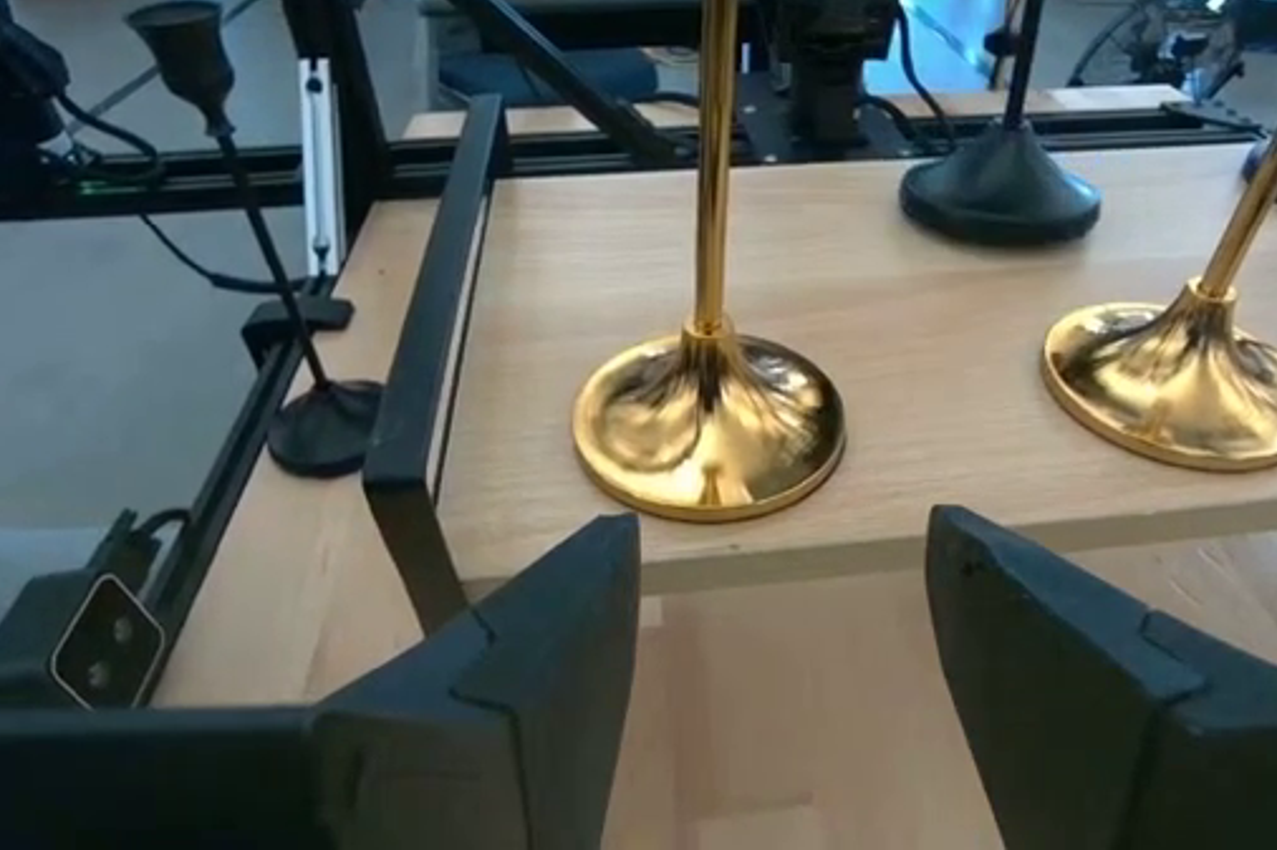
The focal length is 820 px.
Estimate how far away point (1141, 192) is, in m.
0.314
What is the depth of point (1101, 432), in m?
0.204
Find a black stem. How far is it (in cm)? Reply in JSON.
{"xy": [321, 379], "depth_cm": 42.4}
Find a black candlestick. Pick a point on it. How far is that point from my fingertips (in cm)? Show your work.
Where the fingertips would meet: at (793, 542), depth ≈ 10.9 cm
Black candlestick: at (321, 430), depth ≈ 42.4 cm
Forward = object depth − fingertip depth = 42.4 − 10.9 = 31.5 cm
Right of the fingertips ≈ -21.5 cm
Down from the fingertips ≈ -0.4 cm
Distance = √(forward² + right² + down²) = √(31.5² + (-21.5)² + (-0.4)²) = 38.1 cm
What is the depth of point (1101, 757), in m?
0.067
